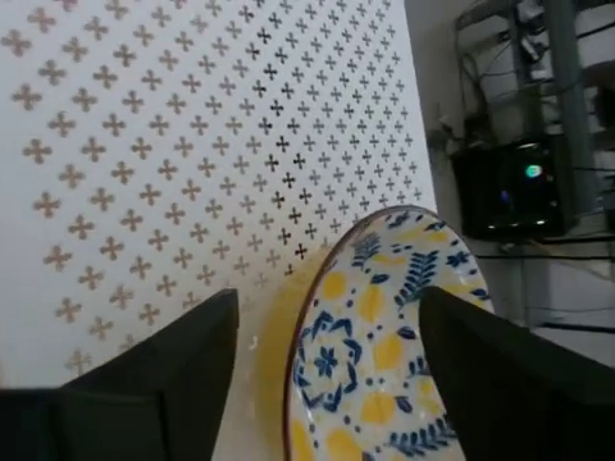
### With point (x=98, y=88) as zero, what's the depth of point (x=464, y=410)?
-57 mm

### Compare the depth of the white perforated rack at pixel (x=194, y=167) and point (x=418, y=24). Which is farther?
point (x=418, y=24)

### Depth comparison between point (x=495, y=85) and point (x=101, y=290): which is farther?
point (x=495, y=85)

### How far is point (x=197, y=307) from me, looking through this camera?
91 mm

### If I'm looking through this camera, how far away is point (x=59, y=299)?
129 mm

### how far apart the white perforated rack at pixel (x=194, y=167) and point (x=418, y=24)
2222 mm

